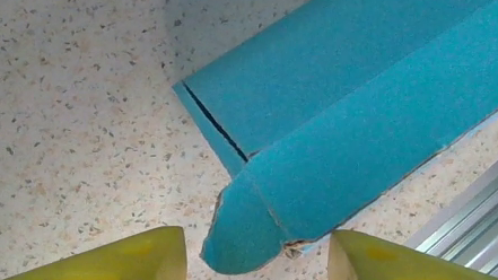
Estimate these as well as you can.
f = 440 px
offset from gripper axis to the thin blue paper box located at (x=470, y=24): right: 5.8 centimeters, up: 3.4 centimeters
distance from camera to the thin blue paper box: 12.0 centimeters
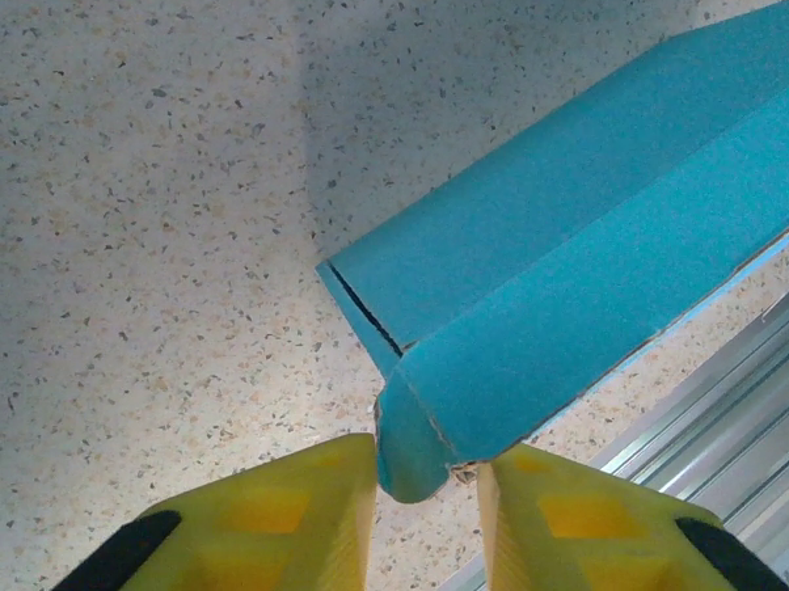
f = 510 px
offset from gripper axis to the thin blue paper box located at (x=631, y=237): right: 3.7 centimeters, up: 3.7 centimeters
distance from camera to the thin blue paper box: 9.3 centimeters
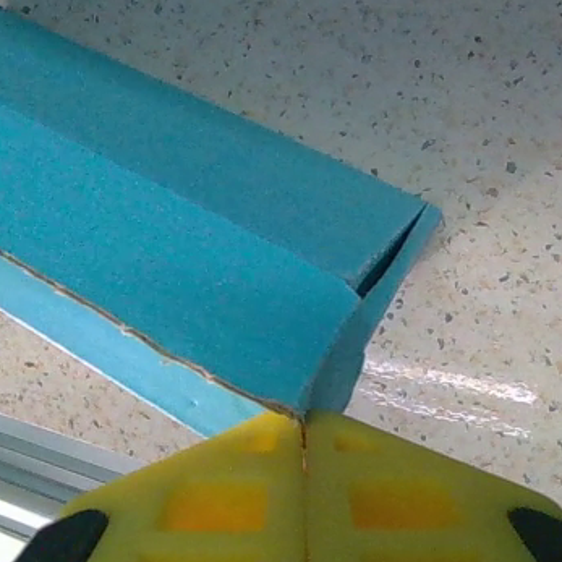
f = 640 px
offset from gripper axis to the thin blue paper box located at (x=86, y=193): left: 4.0 centimeters, up: 2.2 centimeters
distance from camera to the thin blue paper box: 11.8 centimeters
